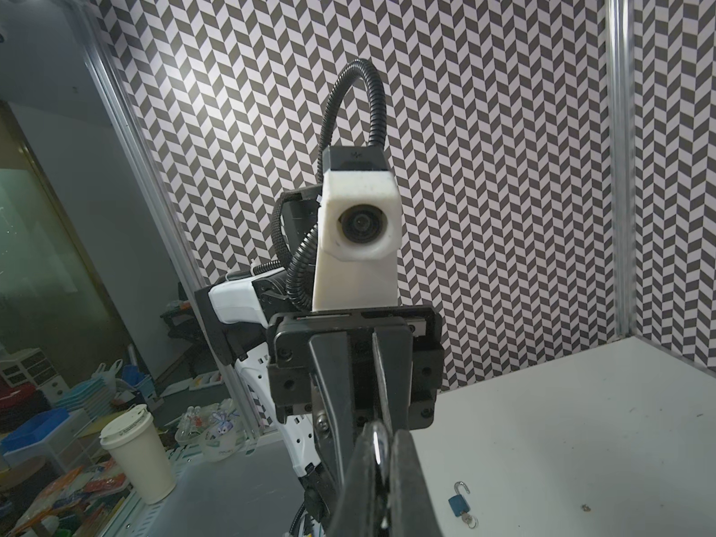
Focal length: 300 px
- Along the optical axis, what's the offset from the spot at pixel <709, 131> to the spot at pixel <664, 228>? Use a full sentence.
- Compared with the spot at pixel <709, 131>, the spot at pixel <664, 228> is farther from the lens by 10.4 cm.
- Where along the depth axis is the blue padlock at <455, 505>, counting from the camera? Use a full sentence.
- Looking through the camera, the blue padlock at <455, 505> is about 45.4 cm away.
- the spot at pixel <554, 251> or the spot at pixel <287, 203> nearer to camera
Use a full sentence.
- Comparing the spot at pixel <554, 251> with the spot at pixel <287, 203>, the nearer to the camera is the spot at pixel <287, 203>.
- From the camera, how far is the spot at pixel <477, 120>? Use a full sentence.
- In this image, the depth of the spot at pixel <477, 120> is roughly 62.6 cm.
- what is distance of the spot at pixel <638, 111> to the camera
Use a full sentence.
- In this image, the depth of the spot at pixel <638, 111> is roughly 60.6 cm.
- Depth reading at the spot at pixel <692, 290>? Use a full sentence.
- The photo places the spot at pixel <692, 290> at a depth of 56.1 cm.
